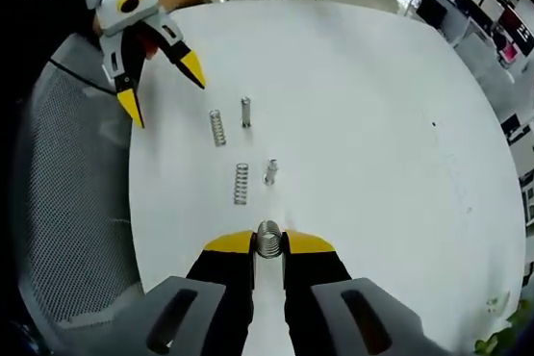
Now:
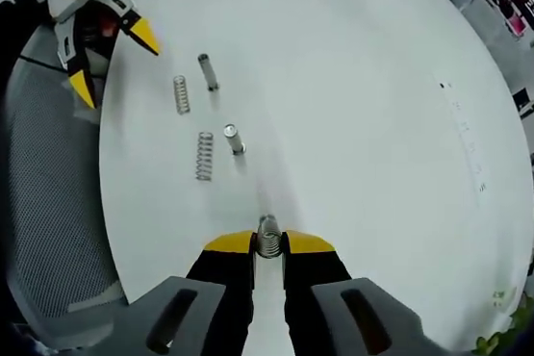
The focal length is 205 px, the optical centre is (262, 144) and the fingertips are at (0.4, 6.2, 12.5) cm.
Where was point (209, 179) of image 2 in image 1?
[244, 203]
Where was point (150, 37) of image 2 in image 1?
[199, 71]
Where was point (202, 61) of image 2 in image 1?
[244, 102]
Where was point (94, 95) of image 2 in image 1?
[141, 116]
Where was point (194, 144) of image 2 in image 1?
[232, 174]
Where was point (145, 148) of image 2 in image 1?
[182, 173]
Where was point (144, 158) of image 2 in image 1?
[181, 182]
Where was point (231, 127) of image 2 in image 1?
[276, 162]
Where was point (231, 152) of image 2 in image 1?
[265, 181]
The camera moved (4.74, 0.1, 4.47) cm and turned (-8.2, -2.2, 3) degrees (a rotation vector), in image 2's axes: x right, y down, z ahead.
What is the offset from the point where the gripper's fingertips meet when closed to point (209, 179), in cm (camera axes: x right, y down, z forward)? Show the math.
Same point in image 1: (244, 203)
Lens distortion: small
Corrected for the turn = (244, 203) rotated by (8.2, 2.2, -3) degrees = (255, 173)
Parallax in x = 255 − 209 = 46 px
Pixels from centre = 255 − 262 = -7 px
Depth = (focal length × move right − pixels from centre × move ahead) / parallax = (205 × 4.74 − (-7) × 4.47) / 46 = (971.7 − (-31.29)) / 46 = 1002.99 / 46 = 21.8 cm
Right of the camera ≈ -5.8 cm
Down from the camera ≈ 3.8 cm
From the fingertips = (right, down, depth) − fingertips = (-5.8, 3.8, 21.8) − (0.4, 6.2, 12.5) = (-6.2, -2.4, 9.3) cm
Between the fingers? no
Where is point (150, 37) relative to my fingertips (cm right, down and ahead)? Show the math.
Same point in image 1: (199, 71)
Lens distortion: too large to triangulate
Depth ≈ 17.6 cm
Right of the camera ≈ -12.2 cm
Down from the camera ≈ -11.8 cm
From the fingertips = (right, down, depth) − fingertips = (-12.2, -11.8, 17.6) − (0.4, 6.2, 12.5) = (-12.6, -18.0, 5.1) cm
Between the fingers? no
